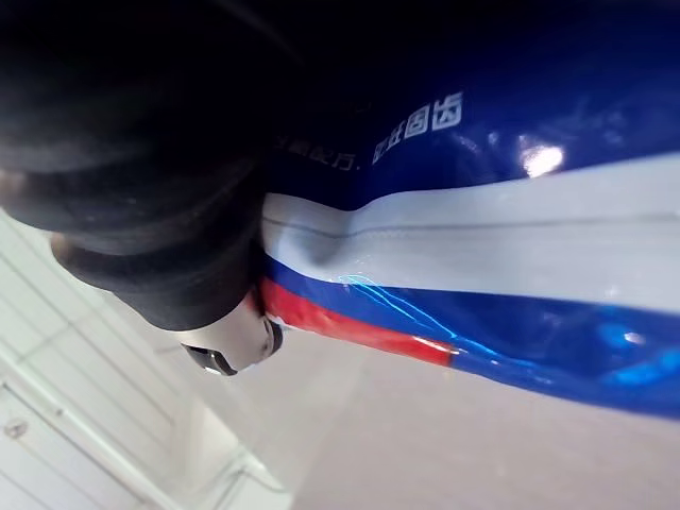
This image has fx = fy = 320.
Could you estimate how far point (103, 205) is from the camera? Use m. Approximately 0.074 meters
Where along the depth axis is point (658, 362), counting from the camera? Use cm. Approximately 7.1 centimeters
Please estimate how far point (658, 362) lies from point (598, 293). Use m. Approximately 0.025 meters
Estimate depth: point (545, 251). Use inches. Approximately 3.9 inches
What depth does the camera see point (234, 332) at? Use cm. Approximately 12.4 centimeters
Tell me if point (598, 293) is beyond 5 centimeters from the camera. Yes
